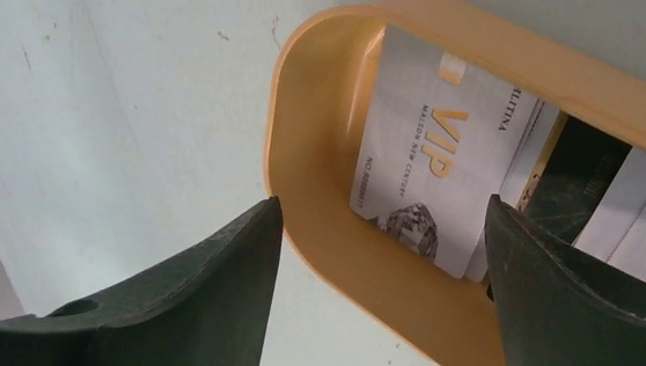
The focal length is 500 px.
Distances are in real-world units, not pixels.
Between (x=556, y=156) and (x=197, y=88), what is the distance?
0.187m

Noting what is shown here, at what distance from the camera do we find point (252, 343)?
0.401 ft

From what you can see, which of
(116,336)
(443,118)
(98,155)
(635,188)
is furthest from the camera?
(98,155)

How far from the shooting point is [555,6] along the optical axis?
0.133m

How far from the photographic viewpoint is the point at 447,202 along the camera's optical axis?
170mm

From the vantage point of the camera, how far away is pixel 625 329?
0.060 m

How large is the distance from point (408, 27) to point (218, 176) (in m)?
0.189

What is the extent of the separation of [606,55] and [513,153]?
0.038 m

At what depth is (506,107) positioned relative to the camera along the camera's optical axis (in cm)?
14.1

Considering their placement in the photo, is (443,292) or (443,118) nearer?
(443,118)

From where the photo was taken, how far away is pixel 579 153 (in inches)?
5.29

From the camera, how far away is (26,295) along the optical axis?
0.703 metres

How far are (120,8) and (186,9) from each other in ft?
0.195

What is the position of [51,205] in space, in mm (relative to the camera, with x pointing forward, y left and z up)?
(491, 245, -19)

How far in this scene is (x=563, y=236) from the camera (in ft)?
0.487

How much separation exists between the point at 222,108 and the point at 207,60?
24mm

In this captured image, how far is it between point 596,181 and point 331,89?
9.3 centimetres

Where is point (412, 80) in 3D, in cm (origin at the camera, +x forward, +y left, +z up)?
(15.9, -2.9, 3.3)

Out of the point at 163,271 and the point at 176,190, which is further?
the point at 176,190

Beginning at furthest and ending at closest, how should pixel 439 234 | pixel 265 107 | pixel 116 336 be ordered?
pixel 265 107 > pixel 439 234 > pixel 116 336

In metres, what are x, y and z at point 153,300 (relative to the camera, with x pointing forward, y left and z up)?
(0.082, 0.026, -0.018)

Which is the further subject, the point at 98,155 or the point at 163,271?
the point at 98,155

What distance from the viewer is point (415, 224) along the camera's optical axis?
184mm
